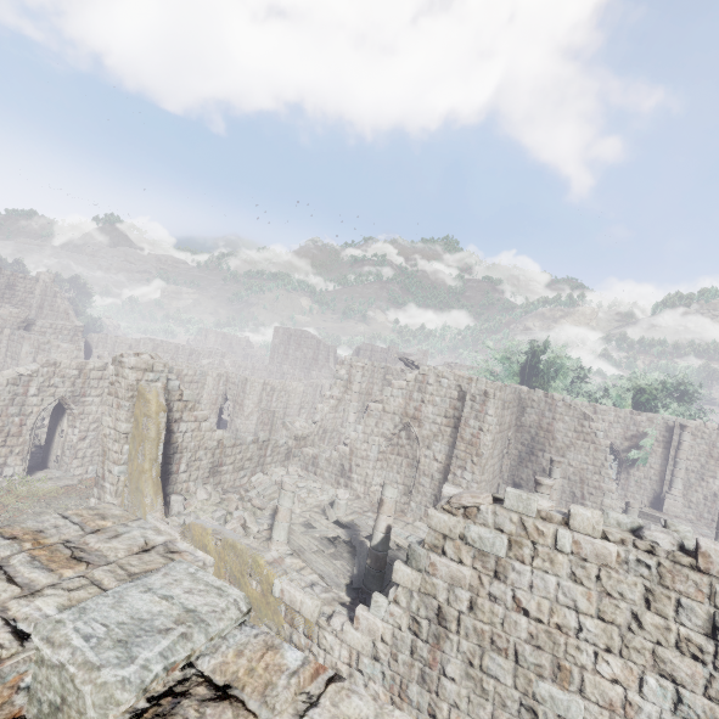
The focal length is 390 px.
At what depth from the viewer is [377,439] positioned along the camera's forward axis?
1930cm

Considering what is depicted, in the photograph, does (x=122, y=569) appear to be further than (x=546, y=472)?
No

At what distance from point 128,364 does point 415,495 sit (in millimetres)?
13042

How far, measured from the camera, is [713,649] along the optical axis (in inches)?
224

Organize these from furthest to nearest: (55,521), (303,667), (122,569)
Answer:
1. (55,521)
2. (122,569)
3. (303,667)

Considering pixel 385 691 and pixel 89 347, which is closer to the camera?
pixel 385 691

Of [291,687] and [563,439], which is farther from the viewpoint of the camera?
[563,439]

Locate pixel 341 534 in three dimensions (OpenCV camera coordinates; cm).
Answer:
(-69, 654, 1464)

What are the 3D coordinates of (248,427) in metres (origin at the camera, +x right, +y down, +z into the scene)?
(-8.72, 5.40, 30.57)

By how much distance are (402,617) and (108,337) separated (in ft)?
157

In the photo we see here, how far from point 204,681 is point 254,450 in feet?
59.3

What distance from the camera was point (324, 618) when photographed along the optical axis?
29.4 ft

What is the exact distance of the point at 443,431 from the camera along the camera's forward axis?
17878mm

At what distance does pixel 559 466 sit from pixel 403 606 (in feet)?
44.3

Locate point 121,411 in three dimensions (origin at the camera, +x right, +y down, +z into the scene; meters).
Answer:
(-8.15, 1.81, 13.20)

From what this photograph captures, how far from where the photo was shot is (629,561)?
6240mm

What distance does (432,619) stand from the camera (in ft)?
25.0

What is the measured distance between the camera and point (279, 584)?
370 inches

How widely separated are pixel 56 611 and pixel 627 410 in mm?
36371

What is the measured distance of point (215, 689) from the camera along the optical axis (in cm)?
175

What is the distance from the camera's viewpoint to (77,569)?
237 centimetres

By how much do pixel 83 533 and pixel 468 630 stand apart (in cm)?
708

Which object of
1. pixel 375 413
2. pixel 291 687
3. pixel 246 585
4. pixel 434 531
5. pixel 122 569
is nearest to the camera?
pixel 291 687
